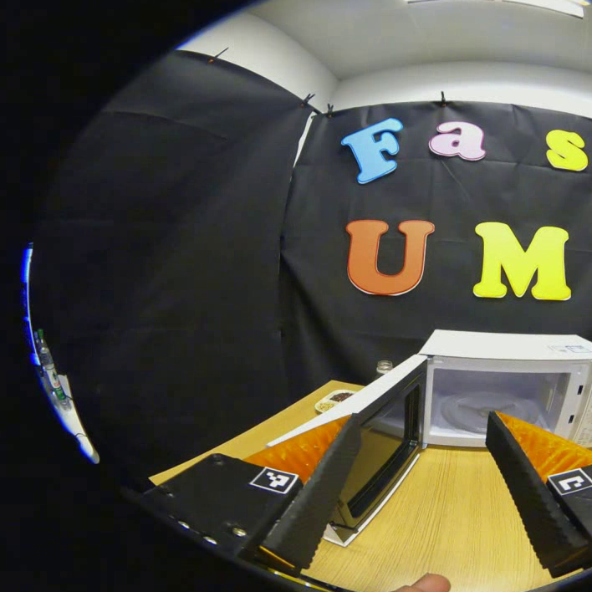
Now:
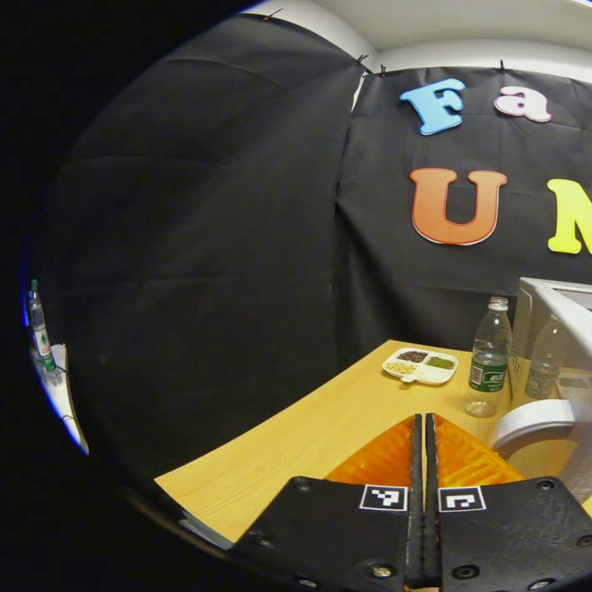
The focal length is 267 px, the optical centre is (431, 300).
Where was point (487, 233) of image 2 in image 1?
[414, 283]
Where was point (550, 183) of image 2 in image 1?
[478, 227]
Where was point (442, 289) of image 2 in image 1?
[374, 335]
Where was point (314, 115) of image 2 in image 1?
[259, 172]
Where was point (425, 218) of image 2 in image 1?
[358, 271]
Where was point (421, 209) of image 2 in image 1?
[355, 262]
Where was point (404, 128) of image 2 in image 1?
[343, 176]
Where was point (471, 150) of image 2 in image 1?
[403, 197]
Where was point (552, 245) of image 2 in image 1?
[477, 291]
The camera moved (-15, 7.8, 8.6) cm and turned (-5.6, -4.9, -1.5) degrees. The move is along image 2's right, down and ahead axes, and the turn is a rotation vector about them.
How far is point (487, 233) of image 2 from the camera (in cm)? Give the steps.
Match in image 1: (414, 283)
Lens distortion: too large to triangulate
Estimated depth ≈ 79.3 cm
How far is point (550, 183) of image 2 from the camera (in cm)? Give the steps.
Match in image 1: (478, 227)
Lens distortion: too large to triangulate
Estimated depth ≈ 75.7 cm
